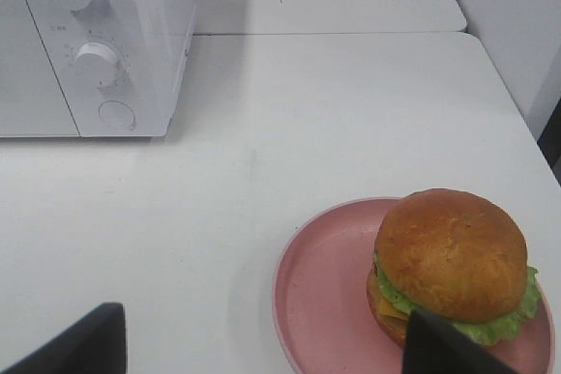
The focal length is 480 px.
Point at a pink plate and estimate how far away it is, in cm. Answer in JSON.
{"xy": [341, 355], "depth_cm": 36.2}
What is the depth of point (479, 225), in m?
0.315
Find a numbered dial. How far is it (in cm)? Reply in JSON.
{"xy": [99, 63], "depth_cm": 43.0}
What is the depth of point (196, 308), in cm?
39.6
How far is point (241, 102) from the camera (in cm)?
57.6
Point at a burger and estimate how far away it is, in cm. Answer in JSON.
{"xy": [451, 255], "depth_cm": 31.0}
